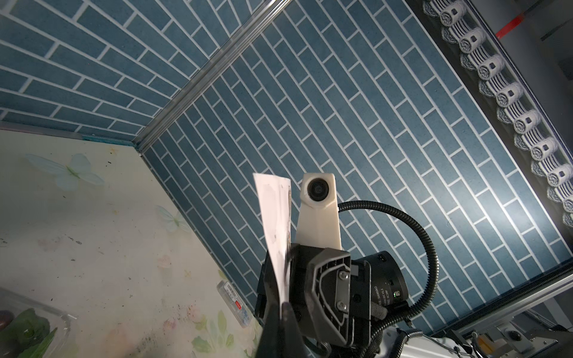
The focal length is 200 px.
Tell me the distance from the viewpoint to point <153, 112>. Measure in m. 0.602m
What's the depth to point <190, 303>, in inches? 18.3in
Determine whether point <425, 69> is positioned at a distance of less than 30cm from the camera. no
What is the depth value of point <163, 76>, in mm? 524mm
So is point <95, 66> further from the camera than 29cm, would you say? yes
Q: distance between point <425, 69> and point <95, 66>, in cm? 77.0cm
